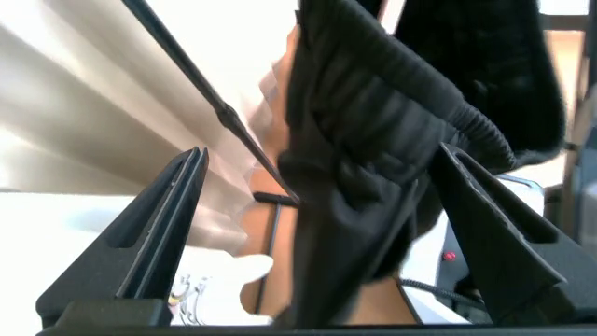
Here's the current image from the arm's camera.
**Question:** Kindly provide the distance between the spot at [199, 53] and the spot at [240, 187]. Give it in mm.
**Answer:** 529 mm.

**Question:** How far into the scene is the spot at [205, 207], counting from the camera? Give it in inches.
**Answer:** 40.9 in.

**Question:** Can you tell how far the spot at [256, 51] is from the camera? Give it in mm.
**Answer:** 1179 mm.

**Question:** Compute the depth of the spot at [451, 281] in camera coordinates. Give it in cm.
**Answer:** 93.6 cm.

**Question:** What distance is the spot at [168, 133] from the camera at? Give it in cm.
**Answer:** 70.7 cm.

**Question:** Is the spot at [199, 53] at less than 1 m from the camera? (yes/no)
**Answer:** Yes.

